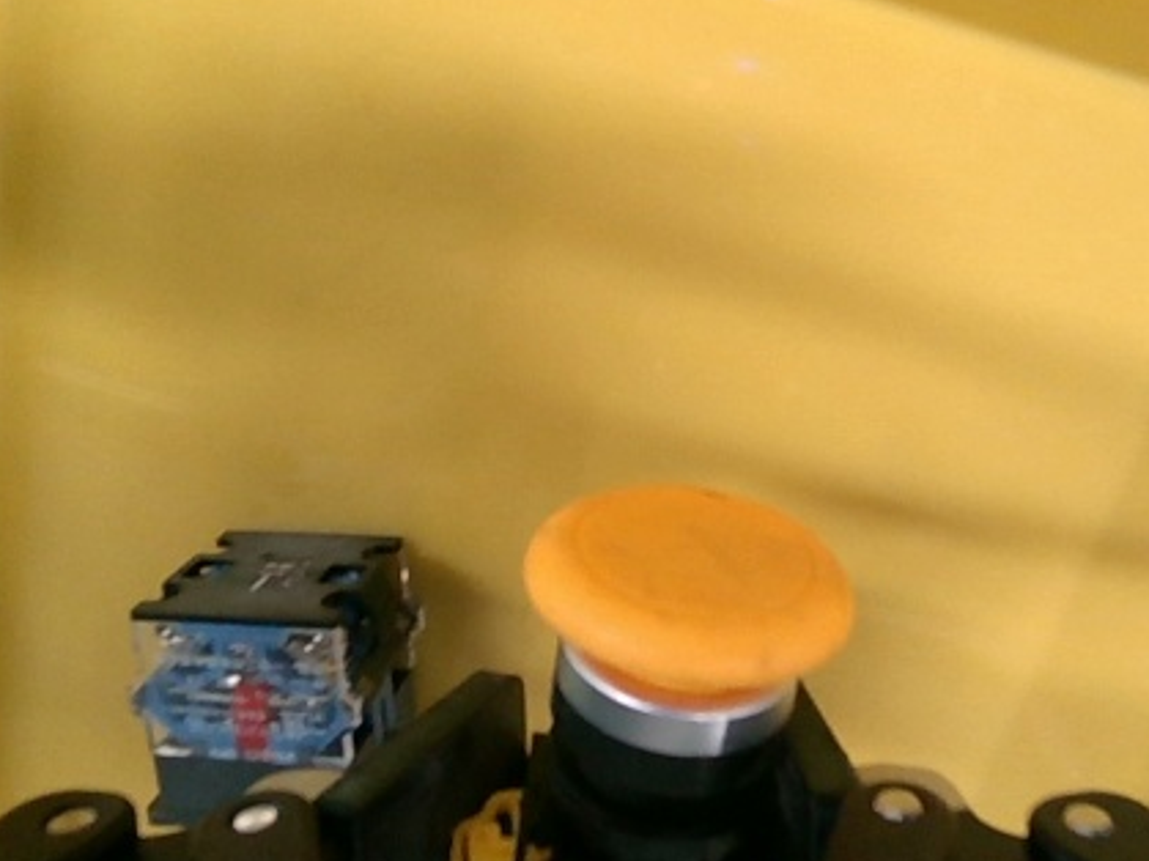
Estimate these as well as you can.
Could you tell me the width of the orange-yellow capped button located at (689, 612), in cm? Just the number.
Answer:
3.8
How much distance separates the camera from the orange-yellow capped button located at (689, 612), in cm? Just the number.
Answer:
11.5
